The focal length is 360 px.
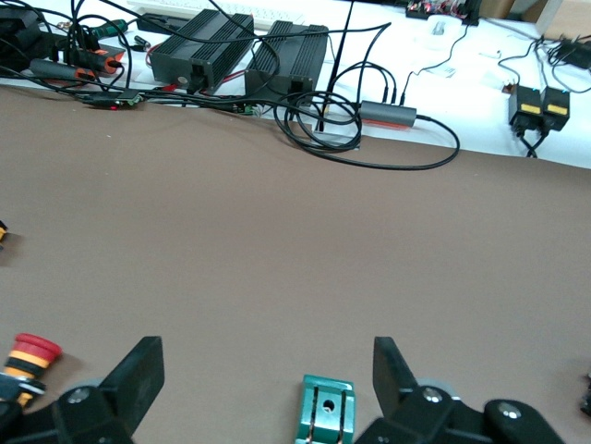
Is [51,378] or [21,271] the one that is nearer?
[51,378]

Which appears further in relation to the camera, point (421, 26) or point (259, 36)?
point (421, 26)

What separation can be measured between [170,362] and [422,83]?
69.5cm

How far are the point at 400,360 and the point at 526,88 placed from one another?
0.753 meters

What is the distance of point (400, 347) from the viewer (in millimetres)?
352

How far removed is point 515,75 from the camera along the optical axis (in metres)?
0.783

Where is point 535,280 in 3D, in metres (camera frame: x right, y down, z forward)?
(0.276, 0.063, 0.413)

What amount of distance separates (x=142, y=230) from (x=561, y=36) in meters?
1.118

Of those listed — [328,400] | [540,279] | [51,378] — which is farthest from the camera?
[540,279]

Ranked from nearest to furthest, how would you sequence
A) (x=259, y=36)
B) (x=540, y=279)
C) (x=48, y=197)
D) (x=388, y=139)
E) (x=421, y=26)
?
1. (x=540, y=279)
2. (x=48, y=197)
3. (x=388, y=139)
4. (x=259, y=36)
5. (x=421, y=26)

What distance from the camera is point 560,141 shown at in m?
0.622

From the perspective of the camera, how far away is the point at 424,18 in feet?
3.234

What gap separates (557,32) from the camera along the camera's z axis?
0.921 m

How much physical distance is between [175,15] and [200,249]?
28.93 inches

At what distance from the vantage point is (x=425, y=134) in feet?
1.966

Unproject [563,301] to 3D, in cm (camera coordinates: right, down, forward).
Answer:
(29.7, 8.4, 39.7)

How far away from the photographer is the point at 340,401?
27.1cm

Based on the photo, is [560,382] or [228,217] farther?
[228,217]

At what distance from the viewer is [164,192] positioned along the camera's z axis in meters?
0.476

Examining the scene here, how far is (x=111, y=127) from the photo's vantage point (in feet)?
1.852

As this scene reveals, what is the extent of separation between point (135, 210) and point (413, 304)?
353mm

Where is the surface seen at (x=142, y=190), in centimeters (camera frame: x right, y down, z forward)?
(-20.8, -4.8, 47.6)

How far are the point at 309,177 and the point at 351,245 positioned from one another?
0.131 metres
